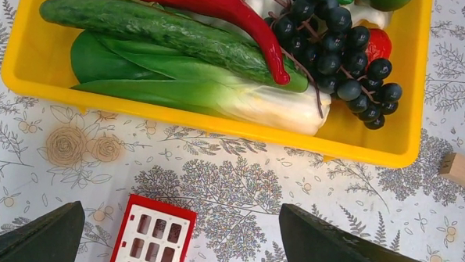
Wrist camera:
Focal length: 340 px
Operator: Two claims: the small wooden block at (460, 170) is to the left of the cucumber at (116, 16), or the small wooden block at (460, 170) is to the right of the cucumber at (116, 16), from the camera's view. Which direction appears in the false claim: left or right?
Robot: left
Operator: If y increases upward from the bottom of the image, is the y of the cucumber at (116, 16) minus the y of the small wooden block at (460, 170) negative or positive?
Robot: positive
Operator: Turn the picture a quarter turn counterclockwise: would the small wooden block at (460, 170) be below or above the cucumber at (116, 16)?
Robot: above
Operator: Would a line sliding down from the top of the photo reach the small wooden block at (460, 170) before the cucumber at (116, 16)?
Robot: no
